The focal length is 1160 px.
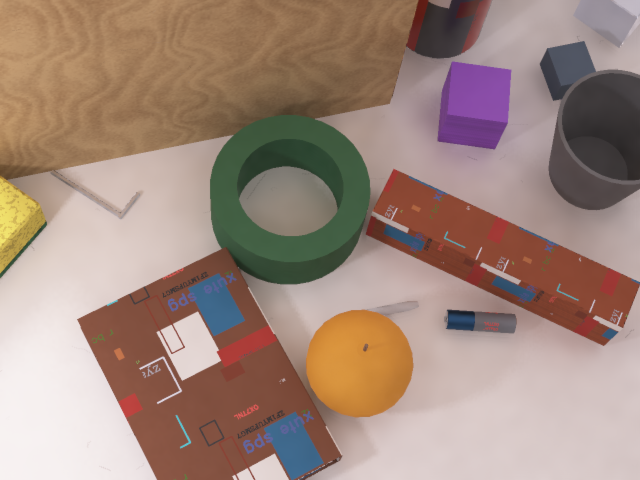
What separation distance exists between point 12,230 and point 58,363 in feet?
0.32

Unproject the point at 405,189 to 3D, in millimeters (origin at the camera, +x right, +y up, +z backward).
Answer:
(61, 36, -835)

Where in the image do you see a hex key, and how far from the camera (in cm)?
(96, 199), 86.1 cm

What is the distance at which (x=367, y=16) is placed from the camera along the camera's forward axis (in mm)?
779

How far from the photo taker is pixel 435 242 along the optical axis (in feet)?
2.71

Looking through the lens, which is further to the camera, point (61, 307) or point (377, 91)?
point (377, 91)

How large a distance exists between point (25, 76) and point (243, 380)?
0.25 m

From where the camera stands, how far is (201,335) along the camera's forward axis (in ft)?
2.66

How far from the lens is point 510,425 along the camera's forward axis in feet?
2.71

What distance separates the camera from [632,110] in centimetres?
87.1

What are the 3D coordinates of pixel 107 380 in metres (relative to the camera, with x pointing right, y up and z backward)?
(-0.149, -0.098, -0.815)

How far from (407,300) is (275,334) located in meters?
0.10

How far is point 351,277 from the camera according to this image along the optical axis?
85.7 cm

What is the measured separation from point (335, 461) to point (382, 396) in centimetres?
6.8

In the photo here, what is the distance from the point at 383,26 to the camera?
0.80m

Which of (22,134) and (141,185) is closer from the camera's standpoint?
(22,134)

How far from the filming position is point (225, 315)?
81.8 centimetres

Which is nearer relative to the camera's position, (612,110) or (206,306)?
(206,306)
